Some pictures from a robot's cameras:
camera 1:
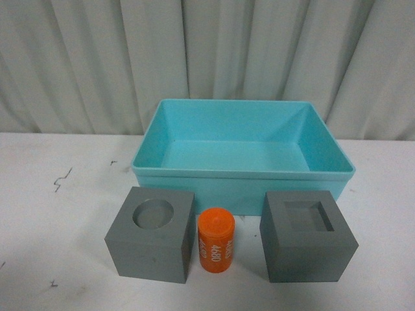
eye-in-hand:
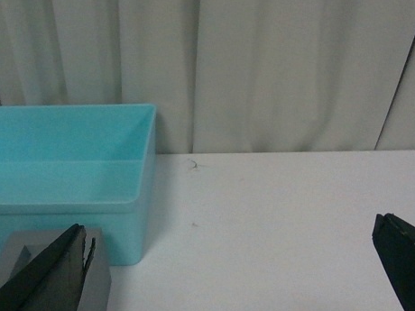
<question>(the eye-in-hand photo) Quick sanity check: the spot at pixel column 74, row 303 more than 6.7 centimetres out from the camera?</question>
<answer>Yep.</answer>
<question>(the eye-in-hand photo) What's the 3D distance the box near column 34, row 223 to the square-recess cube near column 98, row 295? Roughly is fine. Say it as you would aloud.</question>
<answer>Ten centimetres.</answer>
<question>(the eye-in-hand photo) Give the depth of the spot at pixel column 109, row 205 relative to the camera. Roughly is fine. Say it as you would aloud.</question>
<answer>Thirty-five centimetres.</answer>
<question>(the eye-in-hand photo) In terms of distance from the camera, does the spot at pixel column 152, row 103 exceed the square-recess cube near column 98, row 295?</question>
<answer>Yep.</answer>
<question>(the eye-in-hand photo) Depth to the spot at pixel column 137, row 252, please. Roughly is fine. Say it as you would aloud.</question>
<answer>Forty-one centimetres.</answer>
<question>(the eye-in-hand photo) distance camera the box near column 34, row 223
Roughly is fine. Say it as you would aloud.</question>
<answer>Thirty-six centimetres.</answer>
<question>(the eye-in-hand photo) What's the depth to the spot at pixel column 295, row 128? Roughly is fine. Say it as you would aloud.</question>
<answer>Sixty-two centimetres.</answer>
